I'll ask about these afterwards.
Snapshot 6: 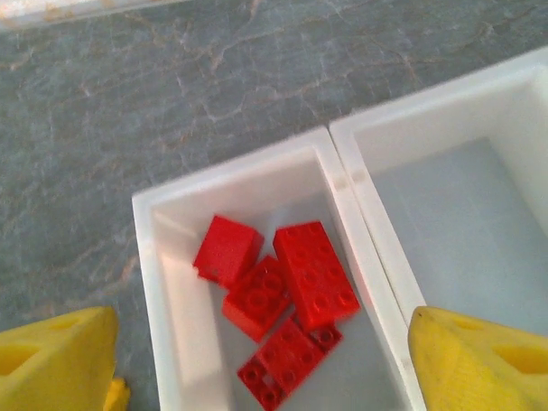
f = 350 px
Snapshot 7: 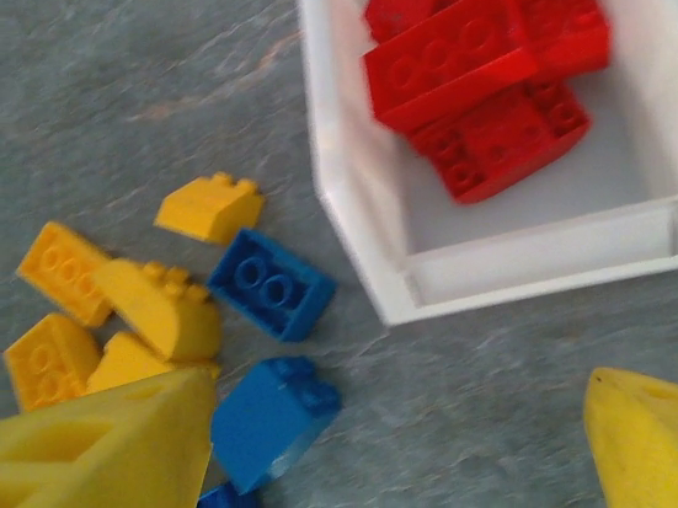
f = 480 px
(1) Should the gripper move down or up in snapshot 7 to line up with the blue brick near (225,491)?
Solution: Down
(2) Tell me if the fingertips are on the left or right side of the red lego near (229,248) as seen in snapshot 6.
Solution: Right
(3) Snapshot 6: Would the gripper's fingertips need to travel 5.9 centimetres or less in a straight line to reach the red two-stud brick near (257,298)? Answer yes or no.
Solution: No
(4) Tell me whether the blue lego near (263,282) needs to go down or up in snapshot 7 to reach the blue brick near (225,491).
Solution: Down
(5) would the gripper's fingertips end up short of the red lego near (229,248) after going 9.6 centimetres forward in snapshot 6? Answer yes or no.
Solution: Yes
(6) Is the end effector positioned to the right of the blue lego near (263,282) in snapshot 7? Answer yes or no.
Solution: Yes
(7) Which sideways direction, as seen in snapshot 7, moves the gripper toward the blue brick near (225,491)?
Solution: Left
